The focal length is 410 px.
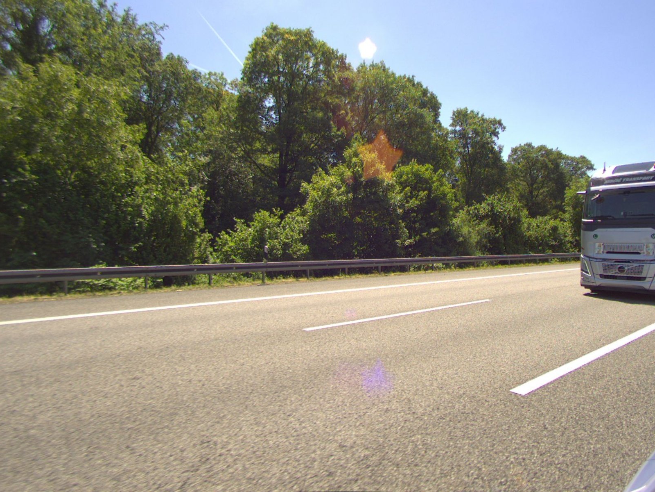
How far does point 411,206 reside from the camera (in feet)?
90.6

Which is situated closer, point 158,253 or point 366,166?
point 158,253

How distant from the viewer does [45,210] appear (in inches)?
536

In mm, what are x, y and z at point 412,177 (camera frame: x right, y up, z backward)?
(6432, 4975, -30203)

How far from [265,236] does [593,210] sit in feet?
45.5

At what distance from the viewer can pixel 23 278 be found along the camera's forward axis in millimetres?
10578

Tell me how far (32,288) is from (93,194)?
3.67 metres

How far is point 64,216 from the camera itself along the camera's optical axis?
571 inches

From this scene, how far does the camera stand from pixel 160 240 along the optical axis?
1600 cm

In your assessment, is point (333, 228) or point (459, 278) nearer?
point (459, 278)

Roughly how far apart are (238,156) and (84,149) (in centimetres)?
2540

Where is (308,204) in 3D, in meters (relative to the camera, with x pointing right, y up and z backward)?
(-1.17, 2.59, -26.35)

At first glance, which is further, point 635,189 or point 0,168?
point 0,168

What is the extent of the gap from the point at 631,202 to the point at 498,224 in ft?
65.5

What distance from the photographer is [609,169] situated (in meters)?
11.7

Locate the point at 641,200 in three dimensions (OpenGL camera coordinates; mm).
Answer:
(9937, 1388, -12347)

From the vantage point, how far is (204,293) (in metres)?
11.4

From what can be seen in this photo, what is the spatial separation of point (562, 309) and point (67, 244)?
1472 centimetres

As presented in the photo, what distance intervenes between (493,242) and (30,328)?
29.9 metres

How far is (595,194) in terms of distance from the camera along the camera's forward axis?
1189 centimetres

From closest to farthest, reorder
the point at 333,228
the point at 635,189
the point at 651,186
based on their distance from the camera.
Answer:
the point at 651,186 → the point at 635,189 → the point at 333,228

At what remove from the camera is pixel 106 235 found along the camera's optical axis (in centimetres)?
1494

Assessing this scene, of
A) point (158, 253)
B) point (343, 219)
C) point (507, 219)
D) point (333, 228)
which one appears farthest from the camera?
point (507, 219)
